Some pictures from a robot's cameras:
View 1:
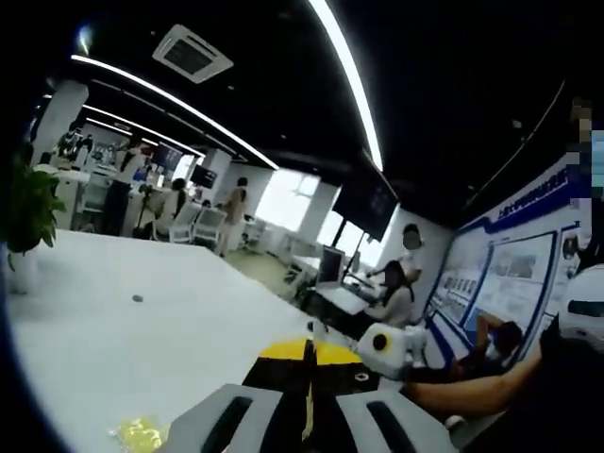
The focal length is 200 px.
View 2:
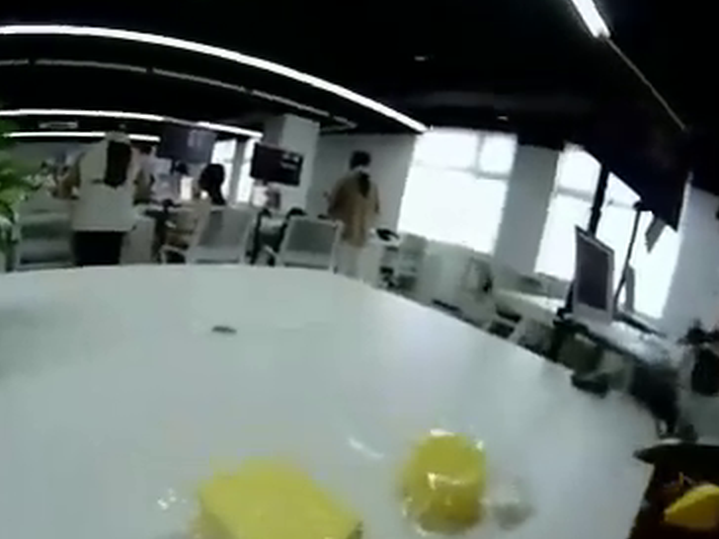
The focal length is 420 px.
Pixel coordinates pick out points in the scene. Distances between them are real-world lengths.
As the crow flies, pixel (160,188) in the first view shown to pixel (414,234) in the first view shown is 12.5 ft.
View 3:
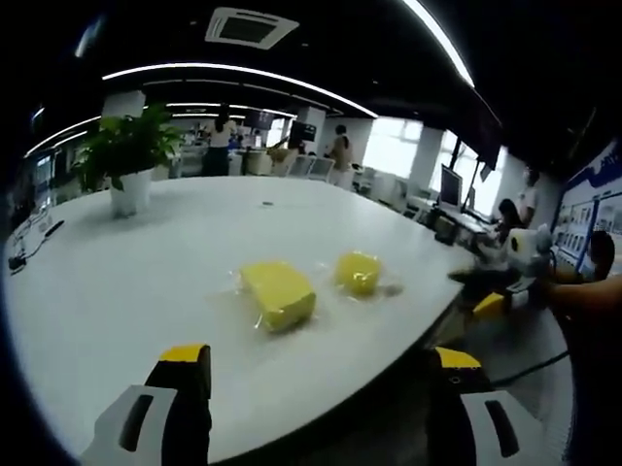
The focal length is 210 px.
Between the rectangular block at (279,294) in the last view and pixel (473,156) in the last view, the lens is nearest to the rectangular block at (279,294) in the last view.
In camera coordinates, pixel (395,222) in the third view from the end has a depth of 14.7 ft.
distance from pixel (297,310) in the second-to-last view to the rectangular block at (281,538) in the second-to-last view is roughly 2.2 ft
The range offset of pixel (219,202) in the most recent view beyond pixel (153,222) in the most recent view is 0.7 ft.
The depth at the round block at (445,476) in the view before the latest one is 0.9 ft.
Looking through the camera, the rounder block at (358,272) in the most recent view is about 1.1 ft away.
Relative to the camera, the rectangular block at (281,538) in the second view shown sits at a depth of 0.6 ft.
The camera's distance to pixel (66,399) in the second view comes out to 1.1 ft.
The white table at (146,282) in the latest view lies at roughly 0.8 ft from the camera.
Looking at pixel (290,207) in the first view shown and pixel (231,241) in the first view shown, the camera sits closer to pixel (231,241) in the first view shown.
